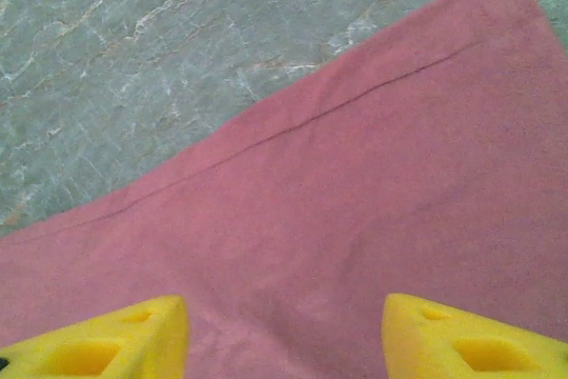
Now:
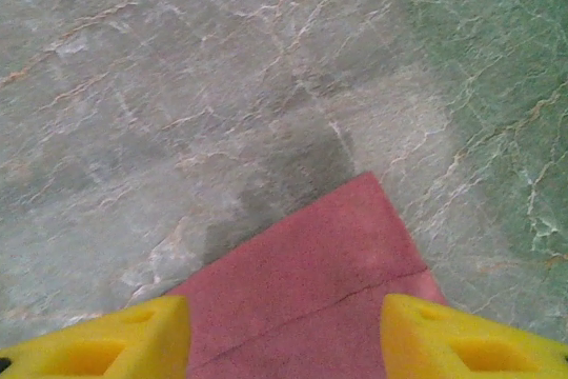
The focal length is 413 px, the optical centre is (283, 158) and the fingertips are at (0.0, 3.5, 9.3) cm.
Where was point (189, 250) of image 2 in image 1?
[374, 23]
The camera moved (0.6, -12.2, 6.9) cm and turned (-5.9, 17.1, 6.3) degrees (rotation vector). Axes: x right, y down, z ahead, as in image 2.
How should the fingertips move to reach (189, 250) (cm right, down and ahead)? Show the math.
Match in image 1: (374, 23)
Lens distortion: small
Without the rotation = (374, 23) rotated by (5.9, -17.1, -6.3) degrees = (232, -26)
Disparity in y = -26 - 250 = -276 px
Pixels from centre = -26 - 158 = -184 px
Depth = (focal length × move down - pixels from centre × move ahead) / disparity = (413 × (-12.2) - (-184) × 6.9) / (-276) = (-5038.6 - (-1269.6)) / (-276) = -3769 / (-276) = 13.7 cm
Right of the camera = (x - centre x) × depth / focal length = (189 - 283) × 13.7 / 413 = -3.1 cm
Down from the camera = (y - centre y) × depth / focal length = (250 - 158) × 13.7 / 413 = 3.1 cm
Offset = (right, down, depth) - fingertips = (-3.1, 3.1, 13.7) - (0.0, 3.5, 9.3) = (-3.1, -0.4, 4.4) cm
Is that point where the fingertips would close? no
